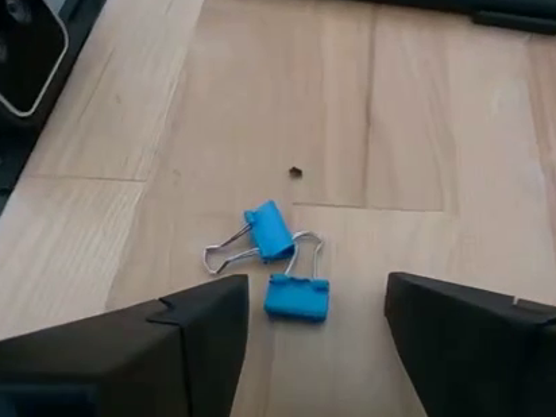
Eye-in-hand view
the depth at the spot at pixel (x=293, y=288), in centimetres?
Somewhere near 11.4 cm.
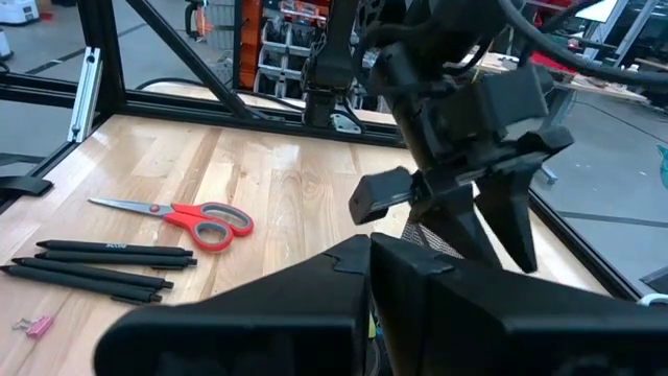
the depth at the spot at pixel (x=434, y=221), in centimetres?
Somewhere near 26.0 cm.
